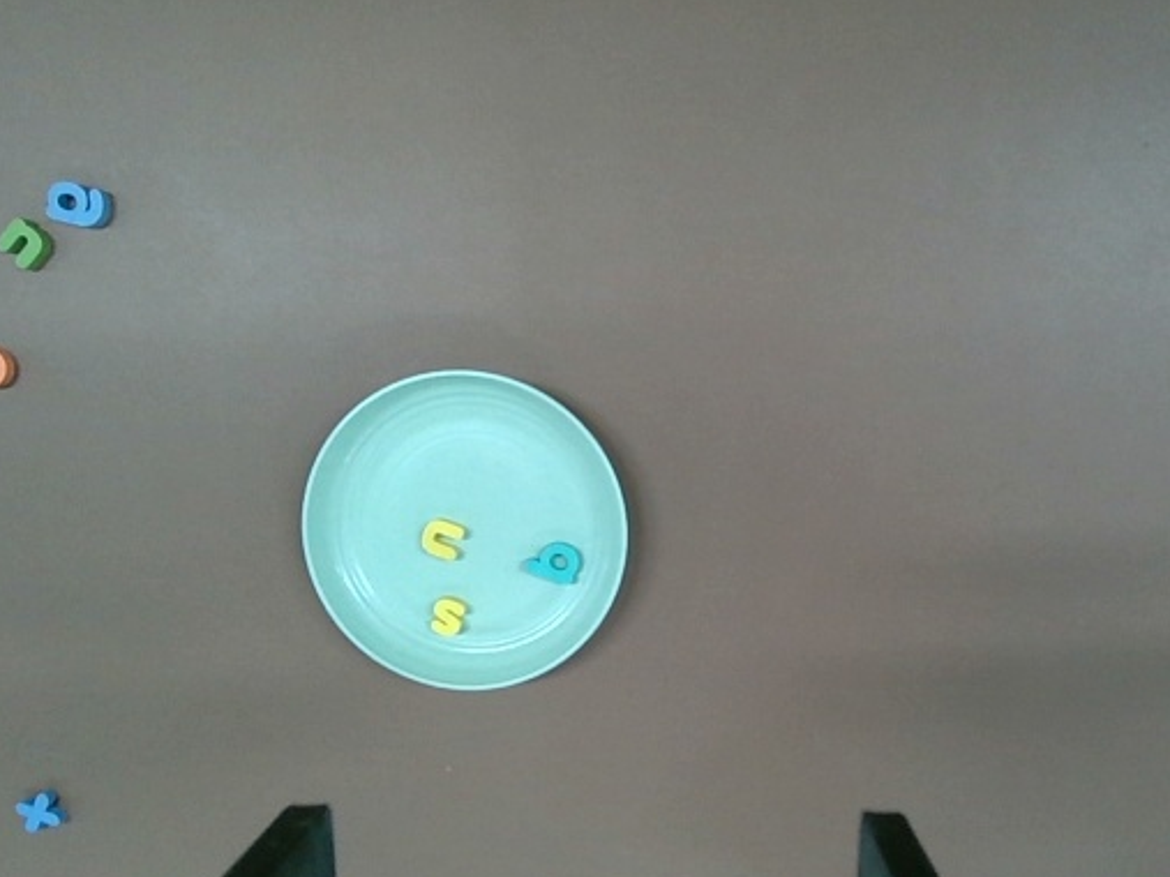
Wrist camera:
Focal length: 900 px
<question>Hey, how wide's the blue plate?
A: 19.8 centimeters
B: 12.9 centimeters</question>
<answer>A</answer>
